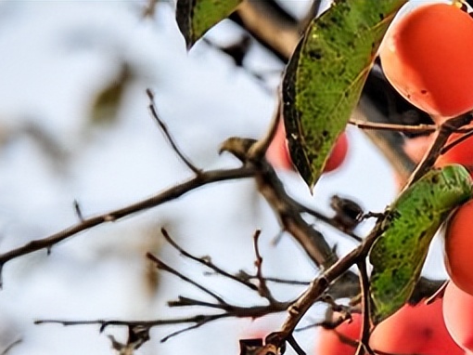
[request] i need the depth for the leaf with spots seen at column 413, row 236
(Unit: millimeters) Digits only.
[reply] 730
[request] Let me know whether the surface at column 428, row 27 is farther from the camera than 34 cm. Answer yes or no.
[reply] Yes
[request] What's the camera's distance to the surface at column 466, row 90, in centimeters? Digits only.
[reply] 76.3
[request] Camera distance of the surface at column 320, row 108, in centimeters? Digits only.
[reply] 73.7
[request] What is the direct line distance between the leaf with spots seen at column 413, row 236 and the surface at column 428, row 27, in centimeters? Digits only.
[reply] 9.7
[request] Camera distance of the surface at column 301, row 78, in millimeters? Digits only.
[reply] 733
